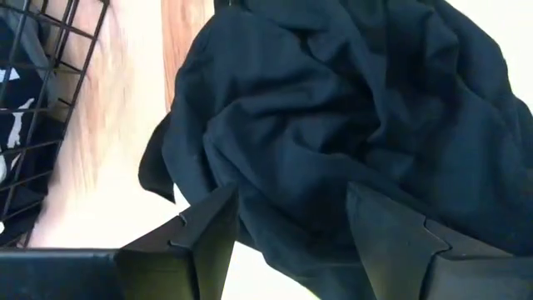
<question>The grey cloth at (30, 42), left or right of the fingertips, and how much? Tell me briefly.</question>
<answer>About 167mm left, I think.</answer>
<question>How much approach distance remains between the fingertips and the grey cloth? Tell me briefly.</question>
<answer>About 93mm, forward only.</answer>
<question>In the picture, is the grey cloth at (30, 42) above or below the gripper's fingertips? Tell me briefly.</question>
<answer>The grey cloth at (30, 42) appears above the gripper's fingertips in the picture.</answer>
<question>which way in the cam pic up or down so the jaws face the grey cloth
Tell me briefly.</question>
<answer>Up, in its own frame.</answer>
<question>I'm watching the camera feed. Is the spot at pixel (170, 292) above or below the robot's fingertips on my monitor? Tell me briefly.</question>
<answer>In the 2D image, the spot at pixel (170, 292) is below the robot's fingertips.</answer>
